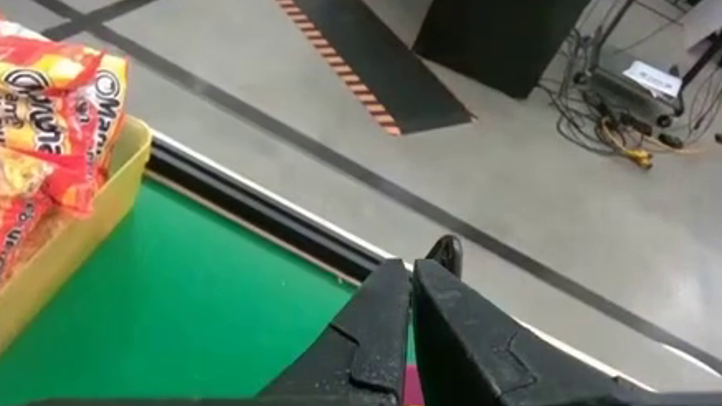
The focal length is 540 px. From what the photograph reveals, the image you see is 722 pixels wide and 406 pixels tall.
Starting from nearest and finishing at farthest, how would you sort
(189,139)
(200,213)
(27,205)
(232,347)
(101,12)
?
1. (27,205)
2. (232,347)
3. (200,213)
4. (189,139)
5. (101,12)

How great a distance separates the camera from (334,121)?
2.040 metres

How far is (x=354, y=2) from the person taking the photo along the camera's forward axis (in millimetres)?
2779

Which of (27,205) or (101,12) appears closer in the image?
(27,205)

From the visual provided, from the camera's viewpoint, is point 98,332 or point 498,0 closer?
point 98,332

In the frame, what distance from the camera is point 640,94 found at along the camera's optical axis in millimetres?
2852

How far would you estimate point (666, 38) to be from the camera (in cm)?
345.6

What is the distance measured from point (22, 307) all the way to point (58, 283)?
0.034m

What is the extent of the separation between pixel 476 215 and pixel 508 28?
3.149 feet

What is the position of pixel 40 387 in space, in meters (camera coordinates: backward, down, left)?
(-0.310, 0.105, 0.183)

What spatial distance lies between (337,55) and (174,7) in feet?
2.331

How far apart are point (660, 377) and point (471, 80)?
1515 mm

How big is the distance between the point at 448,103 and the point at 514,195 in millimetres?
552

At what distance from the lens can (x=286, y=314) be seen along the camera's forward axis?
0.393 m

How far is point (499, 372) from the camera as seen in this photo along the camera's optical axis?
2.54 inches

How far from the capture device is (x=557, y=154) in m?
2.369

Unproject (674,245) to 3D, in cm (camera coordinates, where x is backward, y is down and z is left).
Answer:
(-217.1, 17.1, -127.9)

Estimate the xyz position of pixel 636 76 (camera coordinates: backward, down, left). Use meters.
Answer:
(-2.867, -0.683, -1.489)

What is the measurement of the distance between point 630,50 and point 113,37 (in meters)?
2.759

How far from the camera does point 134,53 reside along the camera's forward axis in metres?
1.966

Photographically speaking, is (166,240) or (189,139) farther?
(189,139)

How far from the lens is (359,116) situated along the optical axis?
2.113m

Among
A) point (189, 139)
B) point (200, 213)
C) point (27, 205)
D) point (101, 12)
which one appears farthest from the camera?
point (101, 12)
